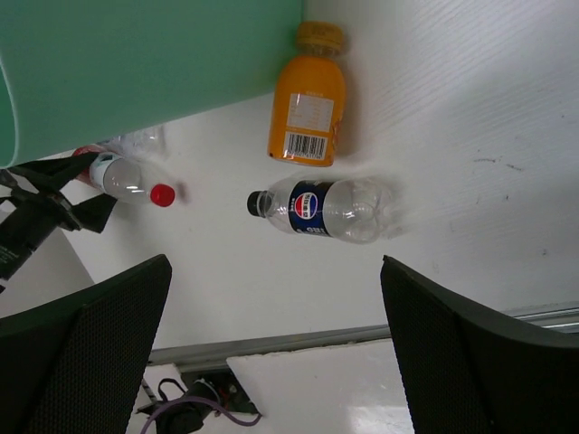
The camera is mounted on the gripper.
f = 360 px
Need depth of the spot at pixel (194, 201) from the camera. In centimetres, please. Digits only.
51.9
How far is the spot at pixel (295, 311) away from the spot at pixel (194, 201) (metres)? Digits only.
0.215
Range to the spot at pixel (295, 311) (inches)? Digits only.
19.4
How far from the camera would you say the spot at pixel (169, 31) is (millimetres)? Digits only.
203
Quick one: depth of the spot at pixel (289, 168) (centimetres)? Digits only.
40.4
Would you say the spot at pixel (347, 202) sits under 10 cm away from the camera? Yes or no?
No
